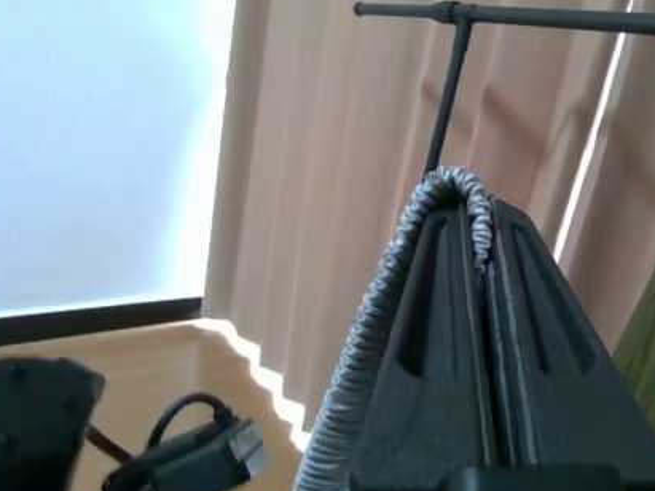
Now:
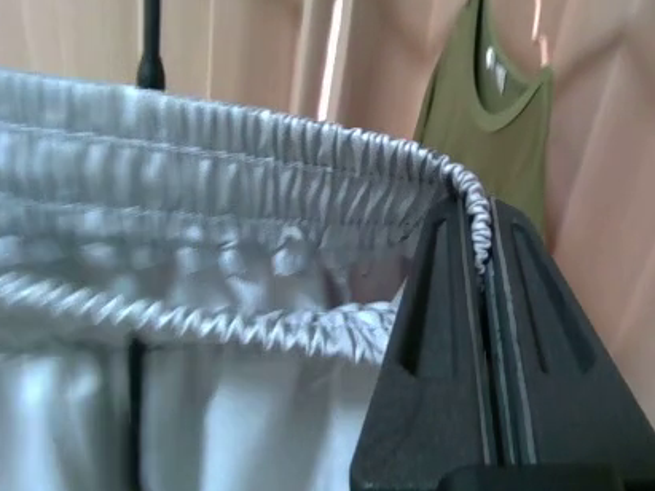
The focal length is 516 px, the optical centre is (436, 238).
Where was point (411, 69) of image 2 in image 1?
[650, 209]
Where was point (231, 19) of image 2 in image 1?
[486, 158]
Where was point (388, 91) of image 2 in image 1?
[623, 226]
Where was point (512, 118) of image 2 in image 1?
out of view
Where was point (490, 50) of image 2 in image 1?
out of view
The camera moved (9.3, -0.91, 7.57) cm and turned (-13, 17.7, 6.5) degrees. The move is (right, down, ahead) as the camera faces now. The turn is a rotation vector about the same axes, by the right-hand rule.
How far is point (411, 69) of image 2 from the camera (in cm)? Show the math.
In image 1: (650, 209)
Lens distortion: small
With the camera's turn undone = (650, 209) rotated by (13, -17.7, -6.5) degrees = (473, 79)
Parallax in x = 473 - 411 = 62 px
Pixels from centre = 473 - 436 = 37 px
Depth = (focal length * move right - pixels from centre * move ahead) / parallax = (516 * 9.3 - 37 * 7.57) / 62 = (4798.8 - 280.09) / 62 = 4518.71 / 62 = 72.9 cm
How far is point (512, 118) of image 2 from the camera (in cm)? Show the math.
In image 1: out of view, so can't triangulate
Depth ~ 30.7 cm
